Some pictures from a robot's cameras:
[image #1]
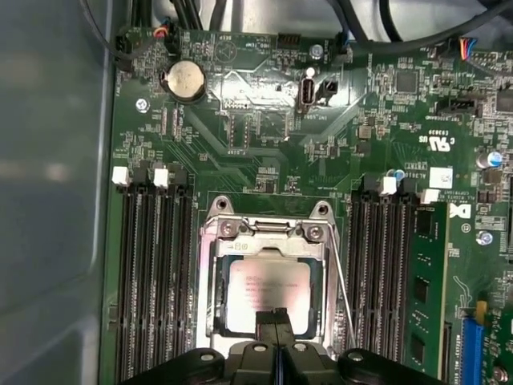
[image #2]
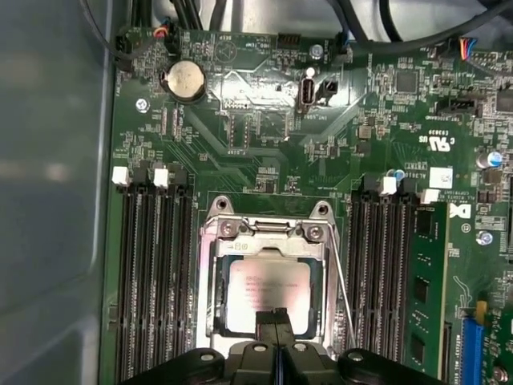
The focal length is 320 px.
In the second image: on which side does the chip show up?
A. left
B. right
B.
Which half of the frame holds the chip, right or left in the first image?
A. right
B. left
A.
